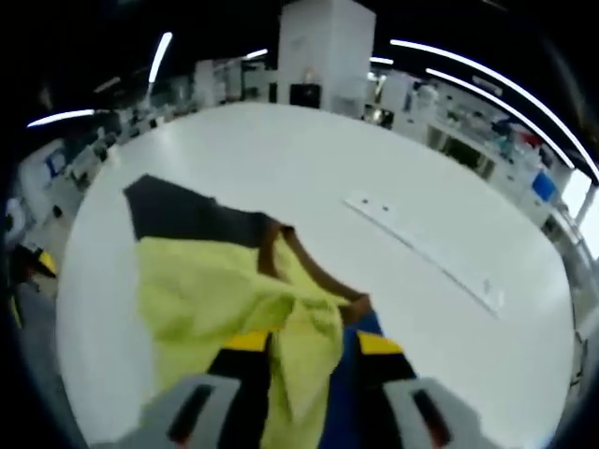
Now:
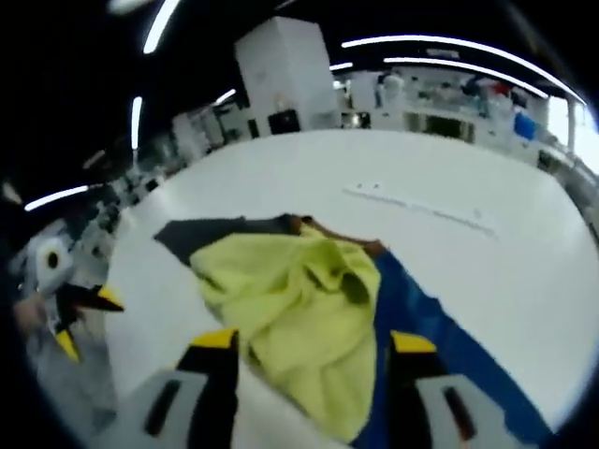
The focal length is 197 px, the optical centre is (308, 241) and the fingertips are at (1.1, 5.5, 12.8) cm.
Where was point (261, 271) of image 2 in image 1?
[204, 307]
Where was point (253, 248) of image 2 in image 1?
[199, 272]
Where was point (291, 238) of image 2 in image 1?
[252, 272]
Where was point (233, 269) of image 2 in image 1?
[171, 292]
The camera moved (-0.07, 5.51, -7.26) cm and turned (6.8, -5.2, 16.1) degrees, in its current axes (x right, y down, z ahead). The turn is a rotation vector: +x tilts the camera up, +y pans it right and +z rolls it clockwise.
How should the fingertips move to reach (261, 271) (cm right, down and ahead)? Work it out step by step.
Same point in image 1: (204, 307)
Lens distortion: too large to triangulate
Estimated depth ≈ 20.9 cm
Right of the camera ≈ -5.1 cm
Down from the camera ≈ 3.3 cm
From the fingertips = (right, down, depth) - fingertips = (-5.1, 3.3, 20.9) - (1.1, 5.5, 12.8) = (-6.2, -2.2, 8.1) cm
If I closed now, would that point be between the fingertips? no
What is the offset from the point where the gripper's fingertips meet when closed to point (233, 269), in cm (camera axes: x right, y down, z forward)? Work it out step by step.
Same point in image 1: (171, 292)
Lens distortion: too large to triangulate
Estimated depth ≈ 20.9 cm
Right of the camera ≈ -8.4 cm
Down from the camera ≈ 3.2 cm
From the fingertips = (right, down, depth) - fingertips = (-8.4, 3.2, 20.9) - (1.1, 5.5, 12.8) = (-9.5, -2.3, 8.1) cm
If I closed now, would that point be between the fingertips? no
